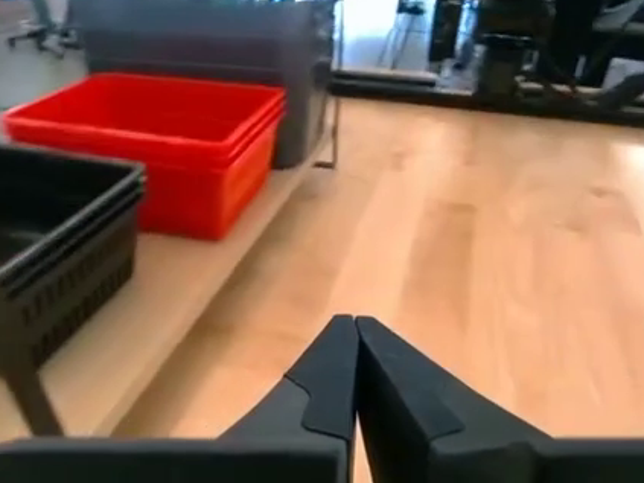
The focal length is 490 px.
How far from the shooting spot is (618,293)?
36.0 centimetres

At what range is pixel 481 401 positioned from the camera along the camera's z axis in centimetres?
6.7

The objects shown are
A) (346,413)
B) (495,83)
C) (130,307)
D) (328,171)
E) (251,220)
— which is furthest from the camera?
(495,83)

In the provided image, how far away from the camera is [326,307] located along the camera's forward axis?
0.34 meters

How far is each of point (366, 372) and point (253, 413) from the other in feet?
0.09

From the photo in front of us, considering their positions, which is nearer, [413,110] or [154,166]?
[154,166]

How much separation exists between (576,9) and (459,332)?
88.1 centimetres

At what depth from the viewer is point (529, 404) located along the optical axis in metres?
0.28

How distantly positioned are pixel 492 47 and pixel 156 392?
0.62 meters

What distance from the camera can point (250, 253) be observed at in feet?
1.30

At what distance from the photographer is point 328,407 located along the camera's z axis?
6.5 centimetres

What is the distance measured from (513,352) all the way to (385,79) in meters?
0.55

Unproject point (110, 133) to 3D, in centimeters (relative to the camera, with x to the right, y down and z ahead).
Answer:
(-12.5, -6.3, 28.8)

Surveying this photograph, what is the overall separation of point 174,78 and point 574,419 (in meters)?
0.35

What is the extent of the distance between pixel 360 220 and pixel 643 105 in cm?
48.7

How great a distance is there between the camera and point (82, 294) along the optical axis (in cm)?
24.1

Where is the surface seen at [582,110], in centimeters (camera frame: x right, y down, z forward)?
(34.6, -17.4, 66.5)

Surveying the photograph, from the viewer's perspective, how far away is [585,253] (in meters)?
0.40

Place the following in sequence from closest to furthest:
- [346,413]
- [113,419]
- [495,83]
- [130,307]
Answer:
[346,413] < [113,419] < [130,307] < [495,83]

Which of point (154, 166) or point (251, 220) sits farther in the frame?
point (251, 220)

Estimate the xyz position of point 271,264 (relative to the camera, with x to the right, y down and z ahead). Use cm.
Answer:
(-3.9, 1.8, 38.4)

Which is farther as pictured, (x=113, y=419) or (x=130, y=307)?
(x=130, y=307)

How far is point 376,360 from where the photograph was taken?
8.4 cm
